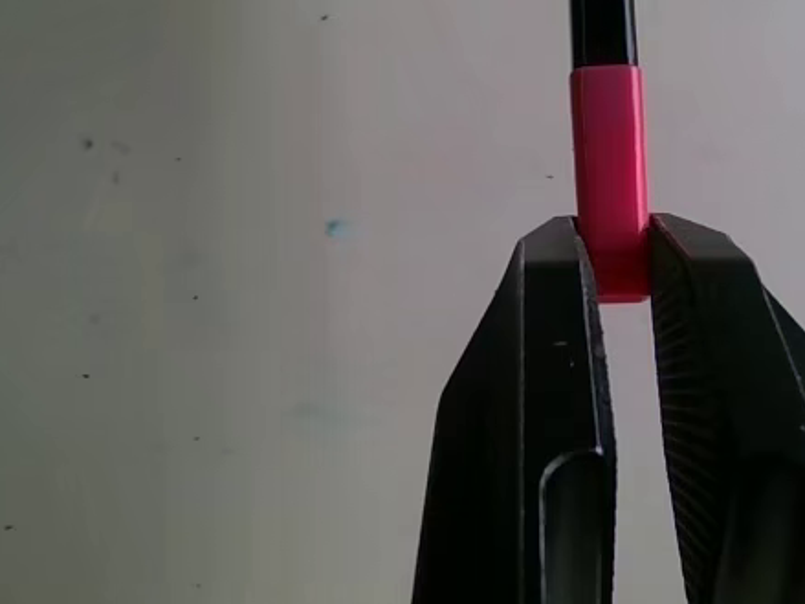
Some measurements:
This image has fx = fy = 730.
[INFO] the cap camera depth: 99 millimeters
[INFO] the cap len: 33 millimeters
